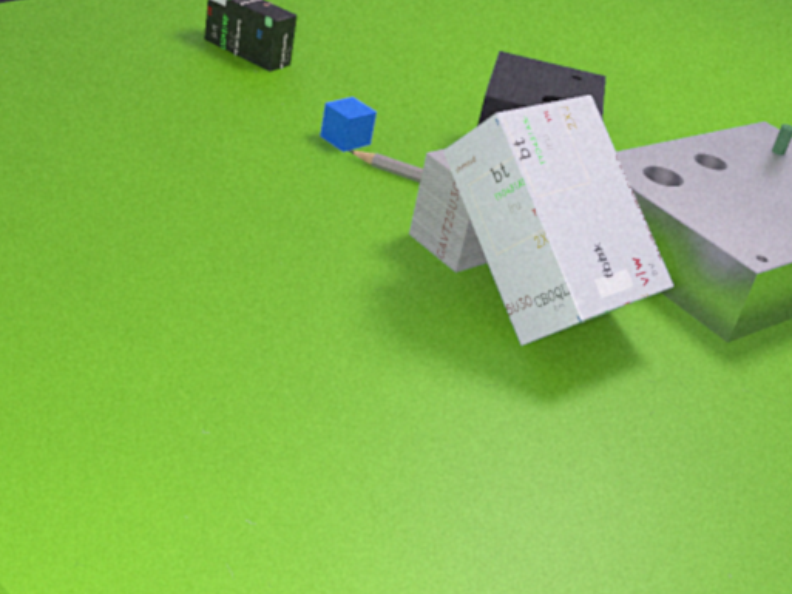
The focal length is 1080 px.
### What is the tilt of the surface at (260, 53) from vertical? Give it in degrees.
0

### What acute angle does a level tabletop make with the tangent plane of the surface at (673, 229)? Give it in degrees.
89

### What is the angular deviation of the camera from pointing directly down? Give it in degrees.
56

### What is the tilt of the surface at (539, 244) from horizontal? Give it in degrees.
90

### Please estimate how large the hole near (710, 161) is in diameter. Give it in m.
0.02

